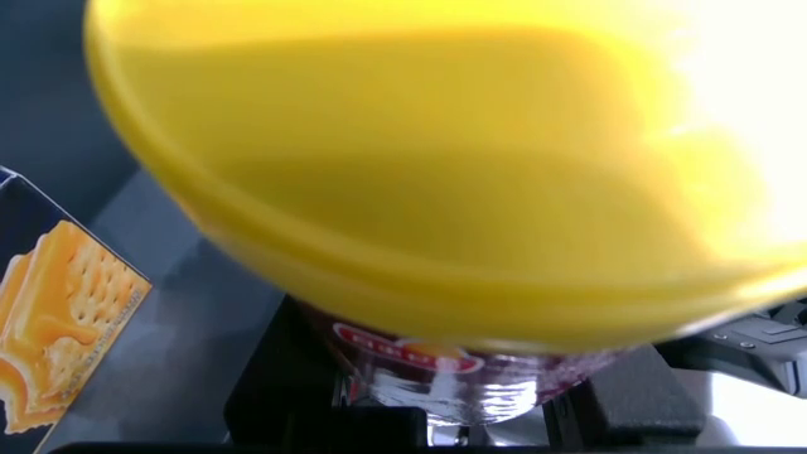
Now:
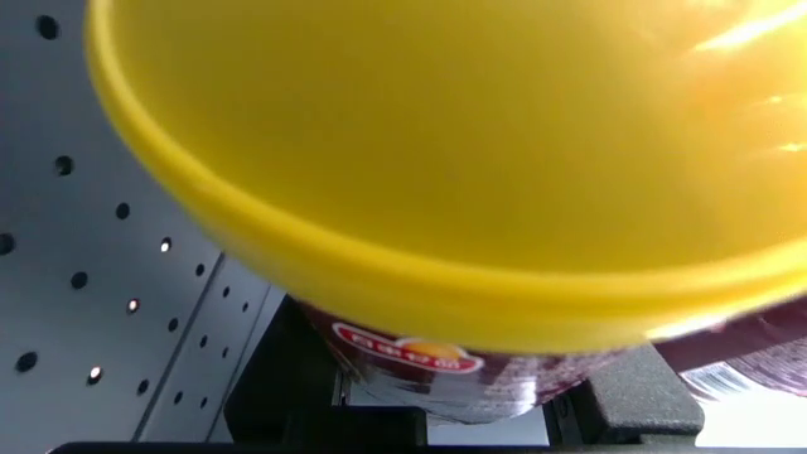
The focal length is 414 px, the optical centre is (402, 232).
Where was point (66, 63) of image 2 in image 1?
out of view
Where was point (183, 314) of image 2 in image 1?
out of view
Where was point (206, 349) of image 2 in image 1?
out of view
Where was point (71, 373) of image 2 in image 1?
out of view
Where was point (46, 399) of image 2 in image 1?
out of view
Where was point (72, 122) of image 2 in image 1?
out of view
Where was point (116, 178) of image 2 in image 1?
out of view
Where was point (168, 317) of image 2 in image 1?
out of view
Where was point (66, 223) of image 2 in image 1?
out of view
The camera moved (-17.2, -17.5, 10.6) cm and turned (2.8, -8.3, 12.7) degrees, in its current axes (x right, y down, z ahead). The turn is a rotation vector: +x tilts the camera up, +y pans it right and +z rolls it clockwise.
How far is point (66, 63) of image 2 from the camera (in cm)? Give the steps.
Same point in image 1: out of view, so can't triangulate
Estimated depth ≈ 11.4 cm
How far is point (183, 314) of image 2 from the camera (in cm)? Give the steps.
Same point in image 1: out of view, so can't triangulate
Estimated depth ≈ 17.9 cm
